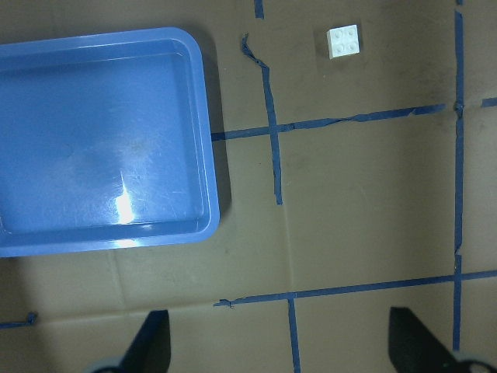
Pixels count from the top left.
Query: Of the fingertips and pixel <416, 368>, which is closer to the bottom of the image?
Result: pixel <416, 368>
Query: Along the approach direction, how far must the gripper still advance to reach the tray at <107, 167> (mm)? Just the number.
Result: 328
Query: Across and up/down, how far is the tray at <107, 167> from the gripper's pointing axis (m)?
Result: left: 0.204, up: 0.054
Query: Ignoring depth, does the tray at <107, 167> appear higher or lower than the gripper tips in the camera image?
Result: higher
